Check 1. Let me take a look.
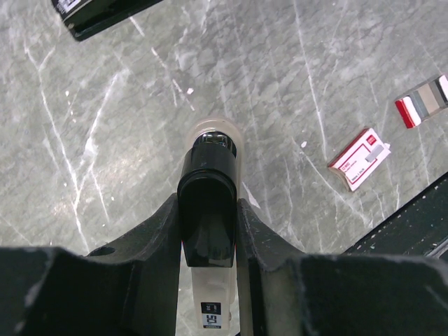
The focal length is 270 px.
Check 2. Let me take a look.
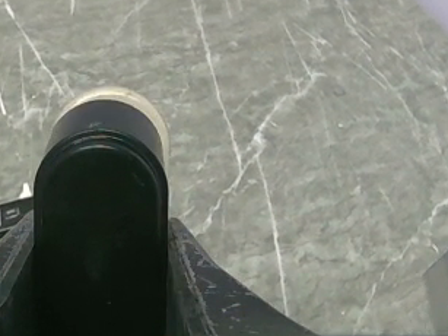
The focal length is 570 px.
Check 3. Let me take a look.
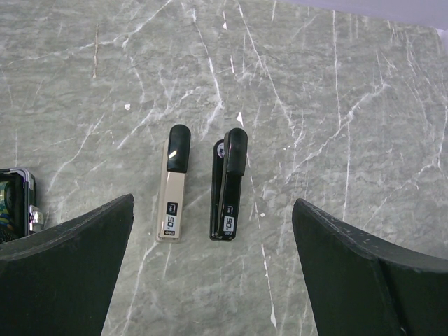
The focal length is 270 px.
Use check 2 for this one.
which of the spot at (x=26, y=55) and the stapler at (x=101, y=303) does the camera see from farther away The spot at (x=26, y=55)
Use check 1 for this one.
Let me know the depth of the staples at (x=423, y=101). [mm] 331mm
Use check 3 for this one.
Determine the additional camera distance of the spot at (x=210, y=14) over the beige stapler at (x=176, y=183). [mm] 172mm
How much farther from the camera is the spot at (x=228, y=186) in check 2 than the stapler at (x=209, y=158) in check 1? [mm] 392mm
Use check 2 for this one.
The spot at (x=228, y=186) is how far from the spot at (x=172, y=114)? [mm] 93mm
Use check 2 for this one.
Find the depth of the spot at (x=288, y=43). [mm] 690mm
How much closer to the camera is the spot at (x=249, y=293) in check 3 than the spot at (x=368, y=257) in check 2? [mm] 152mm
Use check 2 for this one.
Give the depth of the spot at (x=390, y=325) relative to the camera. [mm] 481mm
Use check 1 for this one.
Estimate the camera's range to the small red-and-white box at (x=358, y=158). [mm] 313mm
